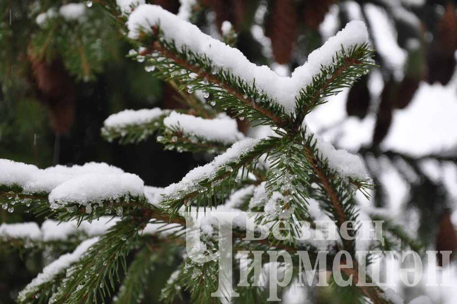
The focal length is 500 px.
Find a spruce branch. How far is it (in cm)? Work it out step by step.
Location: (211, 78)
Edge pixels: (143, 36), (284, 121)
Size in pixels = sqrt((284 - 143)^2 + (121 - 36)^2) = 165 px
Real size: about 11.3 cm
Depth = focal length * real size / size in pixels = 500 * 11.3 / 165 = 34.2 cm
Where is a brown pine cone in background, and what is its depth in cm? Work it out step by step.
Location: (55, 91)
Edge pixels: (43, 60), (68, 129)
Size in pixels = sqrt((68 - 43)^2 + (129 - 60)^2) = 73 px
Real size: about 10.7 cm
Depth = focal length * real size / size in pixels = 500 * 10.7 / 73 = 73.3 cm
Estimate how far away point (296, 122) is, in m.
0.362
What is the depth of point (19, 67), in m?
0.753
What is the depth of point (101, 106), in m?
1.009
